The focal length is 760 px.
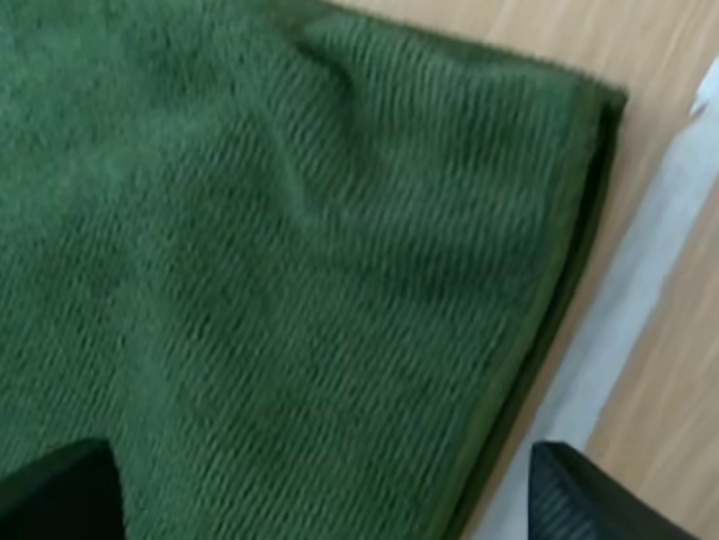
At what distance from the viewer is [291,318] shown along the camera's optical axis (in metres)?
0.196

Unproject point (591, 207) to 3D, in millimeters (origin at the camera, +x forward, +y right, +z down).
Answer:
(178, 56, -15)

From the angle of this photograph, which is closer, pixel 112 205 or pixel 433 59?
pixel 433 59

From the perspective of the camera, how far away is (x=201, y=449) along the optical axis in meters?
0.194

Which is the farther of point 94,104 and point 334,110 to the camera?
point 94,104

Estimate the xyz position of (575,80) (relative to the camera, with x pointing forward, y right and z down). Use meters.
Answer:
(0.177, 0.052, -0.045)

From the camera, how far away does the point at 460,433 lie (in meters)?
0.175

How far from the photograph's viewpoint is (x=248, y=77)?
0.206m

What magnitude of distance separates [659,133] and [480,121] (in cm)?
4.3

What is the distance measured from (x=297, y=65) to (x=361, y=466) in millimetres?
104

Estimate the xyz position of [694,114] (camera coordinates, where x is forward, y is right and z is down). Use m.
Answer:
(0.175, 0.080, -0.037)

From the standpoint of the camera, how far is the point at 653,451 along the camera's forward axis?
0.161 metres

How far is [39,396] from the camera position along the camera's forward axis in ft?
0.721

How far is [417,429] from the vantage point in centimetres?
18.0

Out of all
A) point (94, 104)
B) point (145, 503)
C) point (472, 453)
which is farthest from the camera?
point (94, 104)

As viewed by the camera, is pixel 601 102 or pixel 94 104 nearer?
pixel 601 102

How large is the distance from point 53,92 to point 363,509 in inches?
6.27

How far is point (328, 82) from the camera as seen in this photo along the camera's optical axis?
0.198 metres

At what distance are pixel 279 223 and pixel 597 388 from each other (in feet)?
0.295

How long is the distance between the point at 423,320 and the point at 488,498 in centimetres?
4.4

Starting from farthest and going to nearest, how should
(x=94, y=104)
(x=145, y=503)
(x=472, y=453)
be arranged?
(x=94, y=104), (x=145, y=503), (x=472, y=453)

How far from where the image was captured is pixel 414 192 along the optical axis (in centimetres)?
18.7

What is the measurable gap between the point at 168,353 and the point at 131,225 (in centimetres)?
3.9
